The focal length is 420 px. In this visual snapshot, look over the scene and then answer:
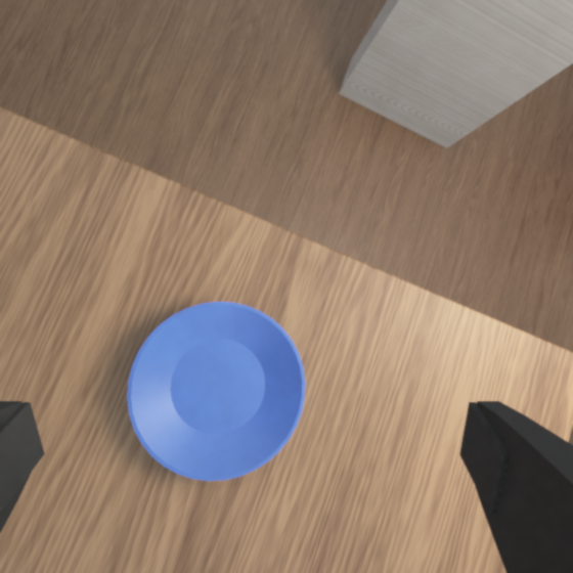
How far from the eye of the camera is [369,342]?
0.42 meters

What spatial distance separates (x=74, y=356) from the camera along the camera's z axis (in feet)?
1.19

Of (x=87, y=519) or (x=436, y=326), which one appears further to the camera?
(x=436, y=326)

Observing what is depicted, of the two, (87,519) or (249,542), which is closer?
(87,519)

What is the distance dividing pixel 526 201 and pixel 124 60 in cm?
148.1

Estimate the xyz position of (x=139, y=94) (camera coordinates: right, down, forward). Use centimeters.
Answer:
(-45.3, -59.2, 129.1)

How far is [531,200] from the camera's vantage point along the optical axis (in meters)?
1.58

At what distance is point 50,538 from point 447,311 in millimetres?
421

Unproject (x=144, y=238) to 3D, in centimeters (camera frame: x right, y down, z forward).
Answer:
(-13.0, -4.4, 38.3)

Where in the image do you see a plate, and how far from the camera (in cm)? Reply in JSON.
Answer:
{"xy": [216, 391], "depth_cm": 38.2}

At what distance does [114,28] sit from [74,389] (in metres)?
1.33

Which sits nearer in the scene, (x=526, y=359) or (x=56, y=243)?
(x=56, y=243)

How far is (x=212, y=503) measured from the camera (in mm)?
377

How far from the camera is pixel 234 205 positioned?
132.9 cm

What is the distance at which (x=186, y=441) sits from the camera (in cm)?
36.7

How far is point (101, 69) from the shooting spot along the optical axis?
127.2cm

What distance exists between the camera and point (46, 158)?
1.213 feet

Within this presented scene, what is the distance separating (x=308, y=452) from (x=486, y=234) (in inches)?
54.13
